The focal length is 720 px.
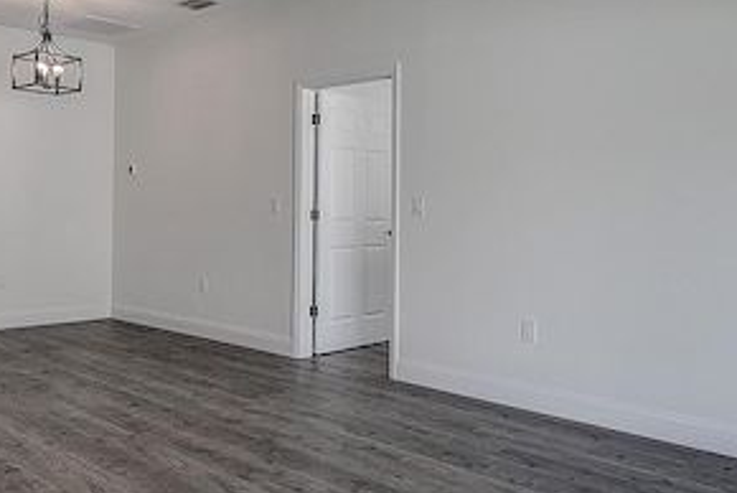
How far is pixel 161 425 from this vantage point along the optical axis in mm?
4088

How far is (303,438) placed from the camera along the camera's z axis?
153 inches

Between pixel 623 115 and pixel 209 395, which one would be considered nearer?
pixel 623 115

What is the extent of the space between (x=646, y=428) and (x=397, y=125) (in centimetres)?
249

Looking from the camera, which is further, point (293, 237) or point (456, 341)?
point (293, 237)

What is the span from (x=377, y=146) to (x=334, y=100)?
2.20ft

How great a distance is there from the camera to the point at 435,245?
191 inches

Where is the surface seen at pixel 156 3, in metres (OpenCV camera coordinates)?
(-1.80, -2.07, 5.98)

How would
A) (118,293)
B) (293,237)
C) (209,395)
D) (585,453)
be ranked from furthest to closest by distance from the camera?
(118,293) → (293,237) → (209,395) → (585,453)

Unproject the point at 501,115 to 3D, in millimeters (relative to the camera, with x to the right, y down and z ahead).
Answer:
(839, -831, 4454)

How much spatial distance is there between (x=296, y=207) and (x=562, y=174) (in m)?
2.30

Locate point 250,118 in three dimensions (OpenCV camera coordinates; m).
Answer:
(-1.01, -1.12, 6.12)

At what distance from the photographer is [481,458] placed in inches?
142

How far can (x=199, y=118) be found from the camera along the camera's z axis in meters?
6.63

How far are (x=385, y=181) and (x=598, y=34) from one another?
281 cm

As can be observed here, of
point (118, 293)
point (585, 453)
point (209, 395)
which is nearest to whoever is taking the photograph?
point (585, 453)

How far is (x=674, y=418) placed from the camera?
3793mm

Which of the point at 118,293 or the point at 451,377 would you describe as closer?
the point at 451,377

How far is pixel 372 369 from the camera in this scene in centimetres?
544

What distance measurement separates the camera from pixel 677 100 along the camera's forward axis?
371 centimetres

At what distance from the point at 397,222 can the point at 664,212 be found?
1.86m

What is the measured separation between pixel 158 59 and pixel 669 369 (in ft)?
18.1

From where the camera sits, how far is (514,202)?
4417 millimetres
